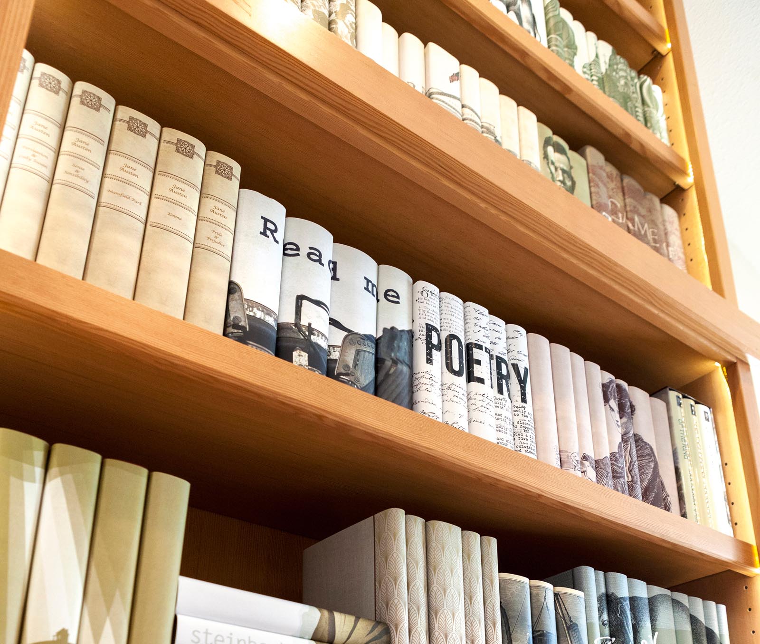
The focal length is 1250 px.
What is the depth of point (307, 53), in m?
1.55
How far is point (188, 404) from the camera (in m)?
1.42
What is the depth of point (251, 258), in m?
1.50
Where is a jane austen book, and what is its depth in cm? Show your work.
Location: (77, 182)
Opposite edges: (60, 270), (93, 86)
Apparent size = √((93 - 60)² + (270 - 86)²) = 187 px
True size ≈ 20.5 cm
Depth = focal length × true size / apparent size = 1250 × 20.5 / 187 = 137.0 cm
